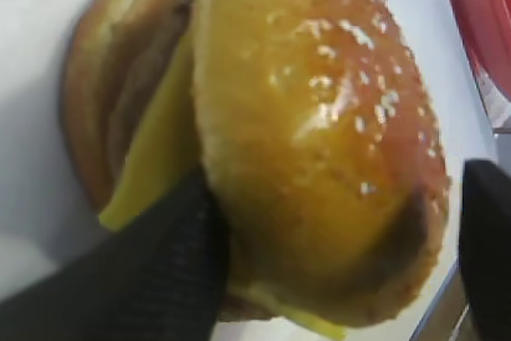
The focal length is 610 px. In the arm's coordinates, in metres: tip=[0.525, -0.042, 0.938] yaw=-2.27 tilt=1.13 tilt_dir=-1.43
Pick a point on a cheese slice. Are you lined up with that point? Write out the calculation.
Cheese slice: at (165, 146)
Going straight down, the gripper lands at: (345, 228)
Gap right in the picture ≈ -0.023 m
Gap up in the picture ≈ 0.017 m
Picture right, in the arm's axes = (cos(yaw), sin(yaw)) = (cos(-2.27), sin(-2.27)) = (-0.644, -0.765)
Picture up, in the arm's axes = (-sin(yaw), cos(yaw)) = (0.765, -0.644)
Move = gap right · picture right + gap up · picture up = -0.023 · (-0.644, -0.765) + 0.017 · (0.765, -0.644) = (0.028, 0.007) m
New position = tip + move = (0.525, -0.042) + (0.028, 0.007) = (0.553, -0.035) m
Distance to move = √(0.028² + 0.007²) = 0.029 m
Lined up (within 0.02 m)? 0.029 ≥ 0.02, so no
